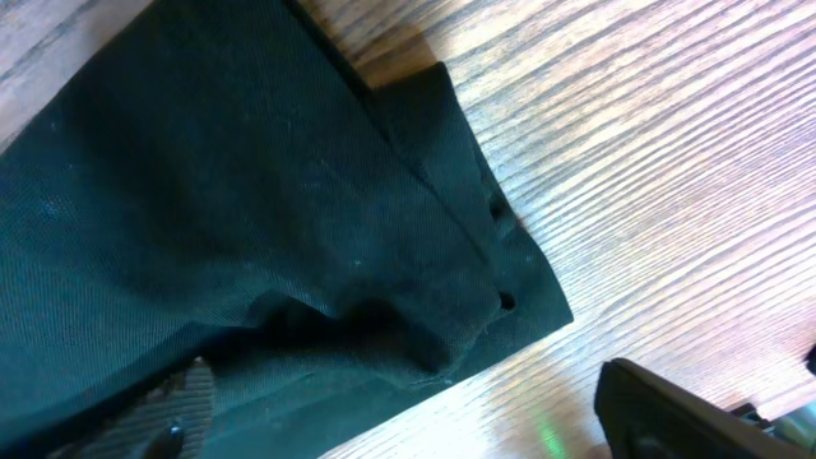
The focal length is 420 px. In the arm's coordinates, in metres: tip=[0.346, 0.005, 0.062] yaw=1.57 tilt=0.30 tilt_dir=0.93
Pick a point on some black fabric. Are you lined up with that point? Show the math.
Black fabric: pixel (259, 222)
Going straight down, the gripper lands at: (364, 238)
Offset right in the image ~ -0.032 m
Offset up in the image ~ 0.010 m
Image right, in the arm's axes = (cos(yaw), sin(yaw)) = (cos(1.57), sin(1.57)) = (0.001, 1.000)
Image up, in the arm's axes = (-sin(yaw), cos(yaw)) = (-1.000, 0.001)
Move = offset right * image right + offset up * image up = -0.032 * (0.001, 1.000) + 0.010 * (-1.000, 0.001) = (-0.010, -0.032) m
New position = tip + move = (0.346, 0.005) + (-0.010, -0.032) = (0.336, -0.027) m
Length of the move = sqrt((-0.010)**2 + (-0.032)**2) = 0.034 m
Lined up (within 0.02 m)? 0.034 >= 0.02, so no
